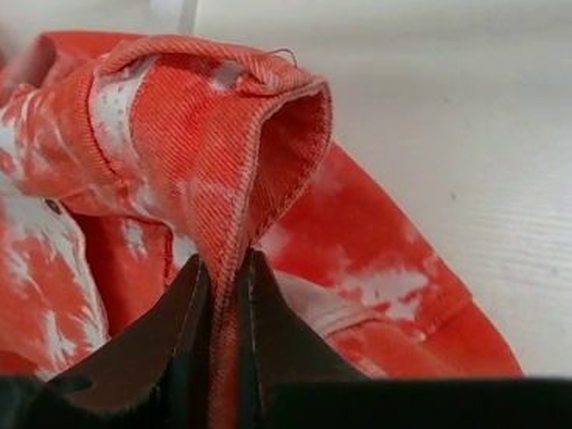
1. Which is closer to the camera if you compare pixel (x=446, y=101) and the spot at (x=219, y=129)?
the spot at (x=219, y=129)
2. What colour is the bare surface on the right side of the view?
Off-white
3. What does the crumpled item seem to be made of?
Denim-like fabric
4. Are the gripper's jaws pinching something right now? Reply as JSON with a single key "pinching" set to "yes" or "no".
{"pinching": "yes"}
